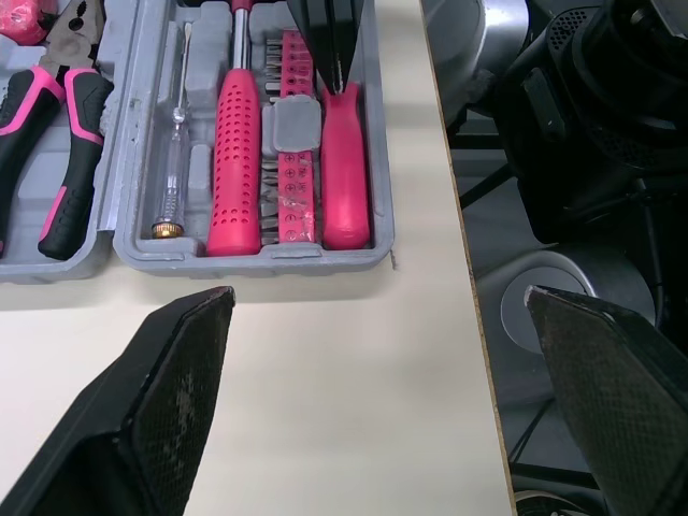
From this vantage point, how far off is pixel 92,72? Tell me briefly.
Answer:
In camera coordinates, pixel 92,72 has a depth of 21 cm.
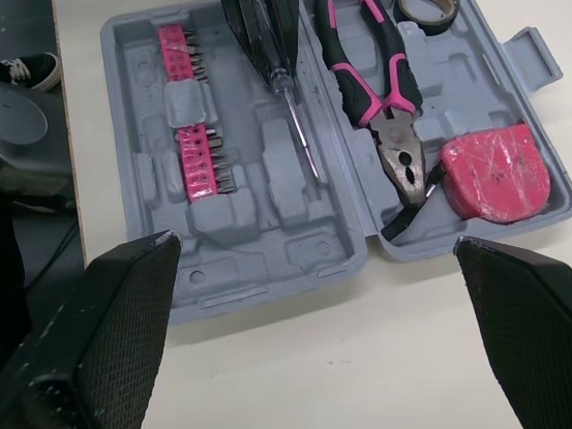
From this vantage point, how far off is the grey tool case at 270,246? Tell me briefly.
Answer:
In camera coordinates, the grey tool case at 270,246 has a depth of 22 cm.
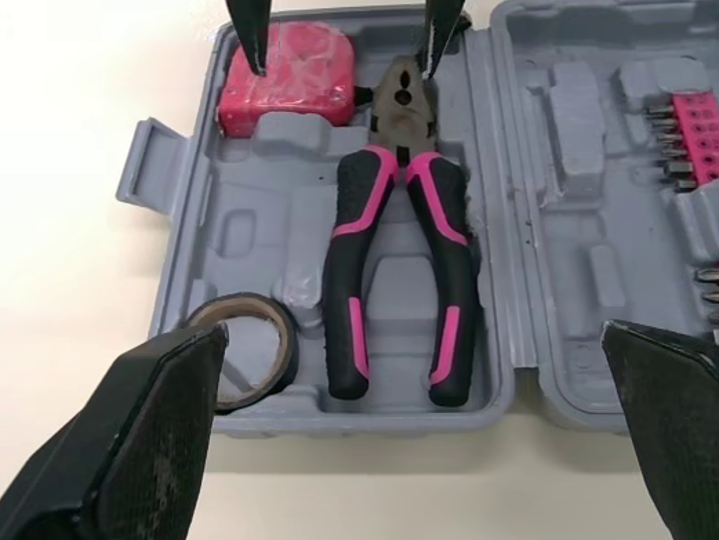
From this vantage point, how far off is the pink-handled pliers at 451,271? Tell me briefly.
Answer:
In camera coordinates, the pink-handled pliers at 451,271 has a depth of 18 cm.
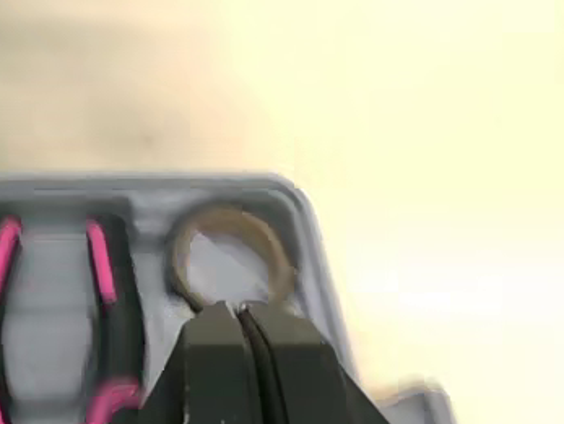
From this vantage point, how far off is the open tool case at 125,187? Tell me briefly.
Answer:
In camera coordinates, the open tool case at 125,187 has a depth of 19 cm.
